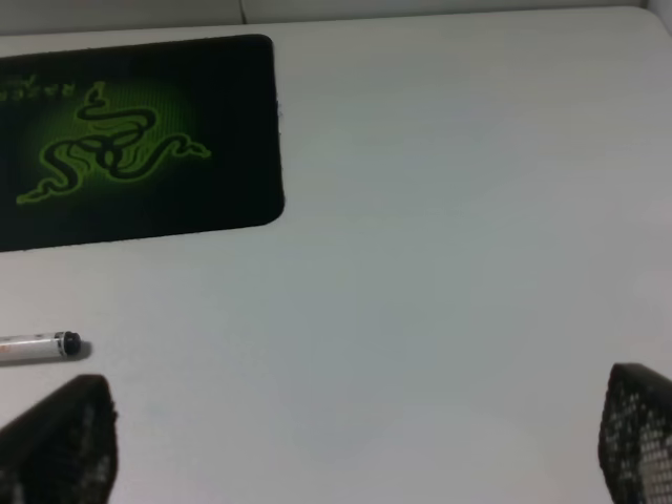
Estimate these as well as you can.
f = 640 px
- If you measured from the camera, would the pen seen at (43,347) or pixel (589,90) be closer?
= pen seen at (43,347)
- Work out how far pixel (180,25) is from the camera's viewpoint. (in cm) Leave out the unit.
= 64.8
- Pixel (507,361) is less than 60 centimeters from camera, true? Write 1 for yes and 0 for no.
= 1
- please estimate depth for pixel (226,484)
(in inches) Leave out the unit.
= 14.4
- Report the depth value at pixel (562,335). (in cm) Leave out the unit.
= 41.9
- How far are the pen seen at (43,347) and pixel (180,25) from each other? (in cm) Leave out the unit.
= 37.0
